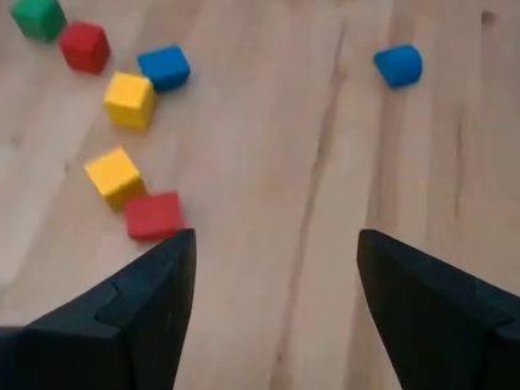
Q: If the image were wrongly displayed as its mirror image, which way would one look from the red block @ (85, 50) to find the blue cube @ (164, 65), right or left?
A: left
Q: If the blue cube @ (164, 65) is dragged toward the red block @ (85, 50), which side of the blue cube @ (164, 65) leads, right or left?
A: left
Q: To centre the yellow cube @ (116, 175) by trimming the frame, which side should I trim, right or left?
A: right
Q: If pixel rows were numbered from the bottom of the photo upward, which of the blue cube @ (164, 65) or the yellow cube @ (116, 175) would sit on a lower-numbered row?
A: the yellow cube
